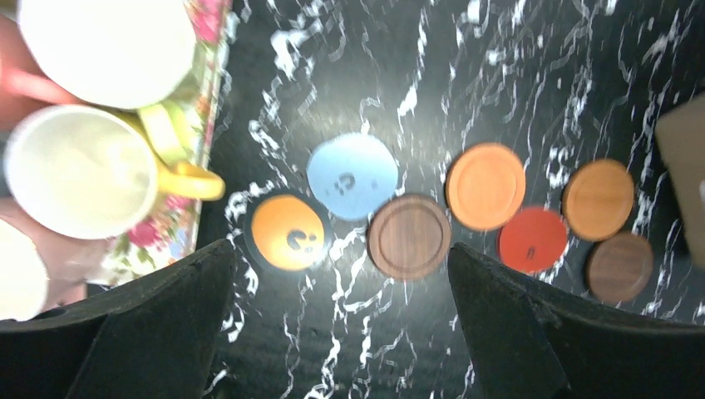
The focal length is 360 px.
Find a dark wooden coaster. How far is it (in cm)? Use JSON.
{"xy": [410, 228], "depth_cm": 36.7}
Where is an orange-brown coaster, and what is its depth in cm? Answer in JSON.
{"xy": [485, 186], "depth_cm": 37.5}
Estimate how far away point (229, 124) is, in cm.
32.6
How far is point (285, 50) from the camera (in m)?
0.324
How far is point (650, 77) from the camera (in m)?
0.398
